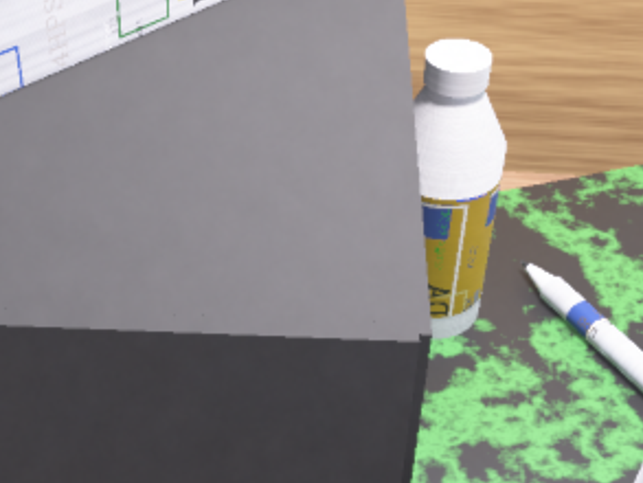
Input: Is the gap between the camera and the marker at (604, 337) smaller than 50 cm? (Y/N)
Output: N
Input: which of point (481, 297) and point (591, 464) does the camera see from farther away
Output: point (481, 297)
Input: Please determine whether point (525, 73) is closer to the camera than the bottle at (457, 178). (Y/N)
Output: N
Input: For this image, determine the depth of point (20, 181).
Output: Estimated at 37.4 cm.
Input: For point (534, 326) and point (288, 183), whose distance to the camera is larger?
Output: The more distant is point (534, 326).
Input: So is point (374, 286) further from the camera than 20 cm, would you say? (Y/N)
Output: Y
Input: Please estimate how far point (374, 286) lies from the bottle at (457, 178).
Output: Around 24.5 cm, point to point.
